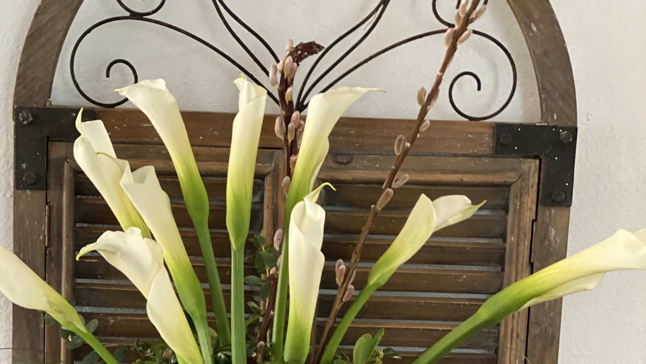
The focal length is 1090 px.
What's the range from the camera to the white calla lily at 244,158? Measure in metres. That's 0.859 metres.
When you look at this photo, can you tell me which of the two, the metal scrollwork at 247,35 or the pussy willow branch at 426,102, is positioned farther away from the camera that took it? the metal scrollwork
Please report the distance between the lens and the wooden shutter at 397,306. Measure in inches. Roughly 43.2 inches from the viewpoint.
